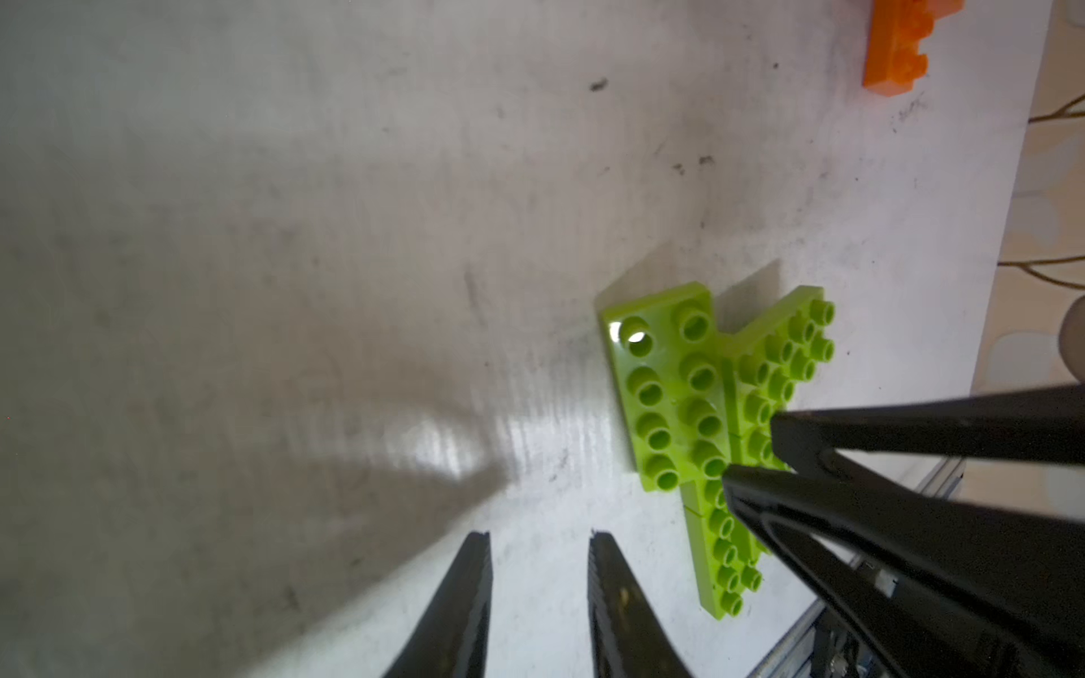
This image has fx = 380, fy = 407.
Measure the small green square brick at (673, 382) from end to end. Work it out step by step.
Physical span ≈ 6.6 cm
Opposite edges: (652, 295), (697, 479)
Apparent span = √((697 − 652)² + (479 − 295)²) = 189 px
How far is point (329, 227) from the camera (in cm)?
7.6
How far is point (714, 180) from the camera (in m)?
0.135
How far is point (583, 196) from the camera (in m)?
0.107
